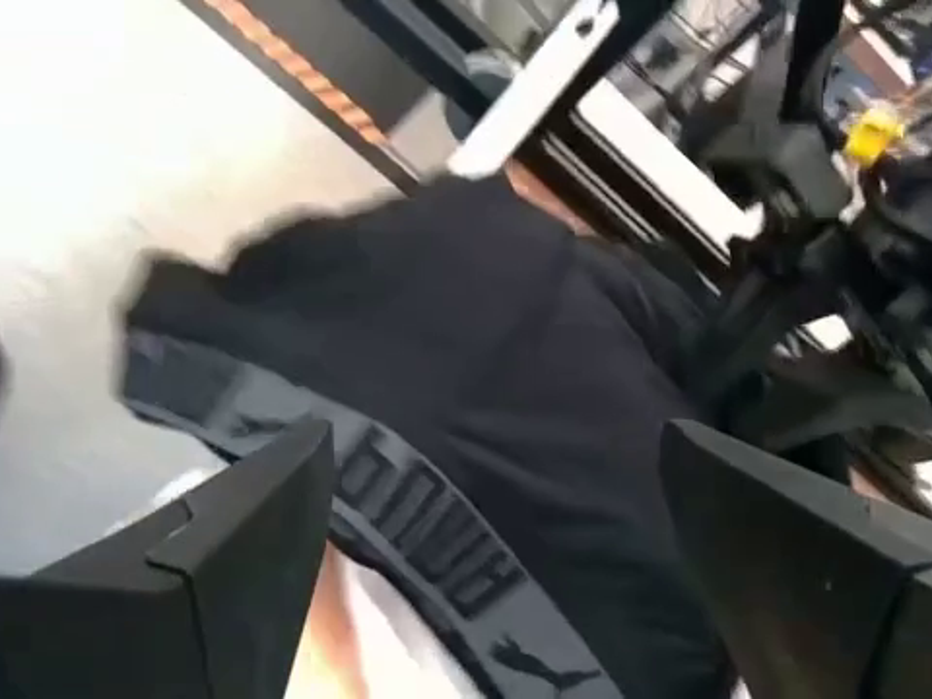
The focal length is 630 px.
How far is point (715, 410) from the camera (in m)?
0.27
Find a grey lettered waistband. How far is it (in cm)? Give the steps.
Location: (435, 534)
Edges: (347, 552), (424, 456)
Apparent size = sqrt((424 - 347)^2 + (552 - 456)^2) = 123 px
True size ≈ 3.8 cm
Distance from the camera = focal length * true size / apparent size = 630 * 3.8 / 123 = 19.5 cm
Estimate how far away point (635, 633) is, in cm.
20.1
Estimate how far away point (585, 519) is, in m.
0.21
